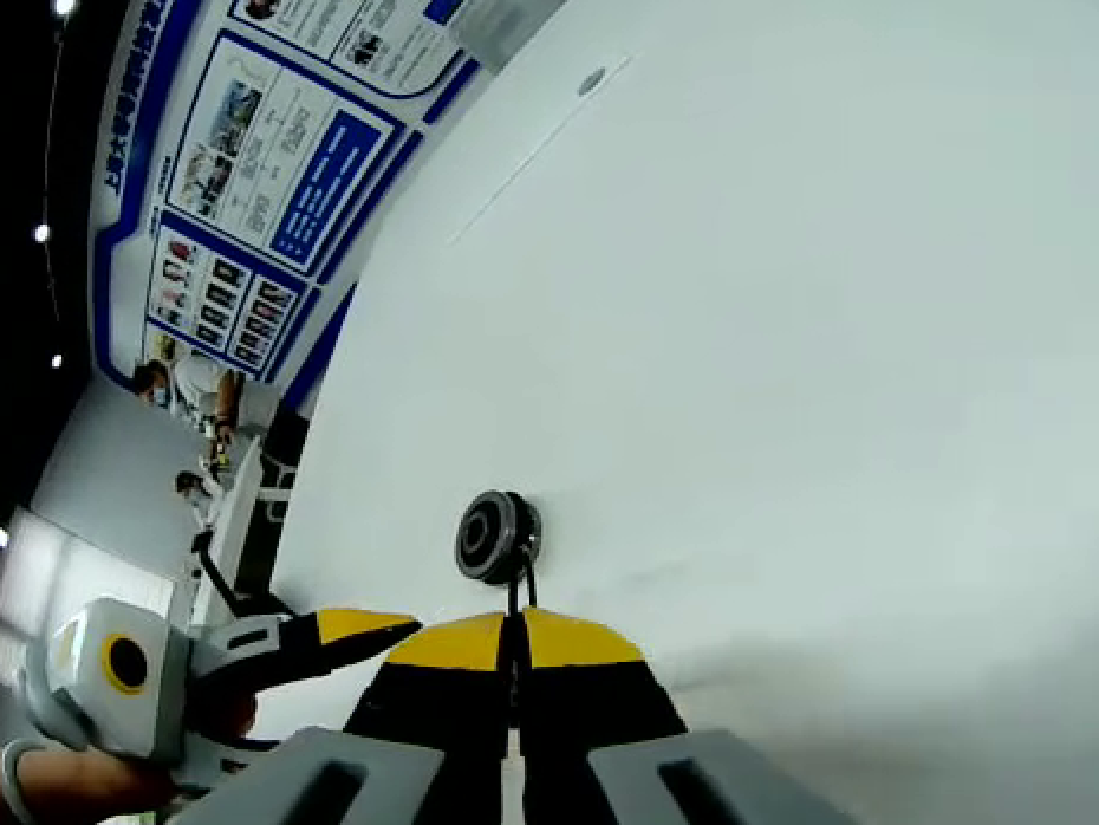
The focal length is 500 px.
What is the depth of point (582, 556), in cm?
18.6
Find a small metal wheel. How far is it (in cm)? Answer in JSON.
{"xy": [499, 523], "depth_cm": 21.1}
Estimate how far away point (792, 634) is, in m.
0.105
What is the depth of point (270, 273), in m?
2.754
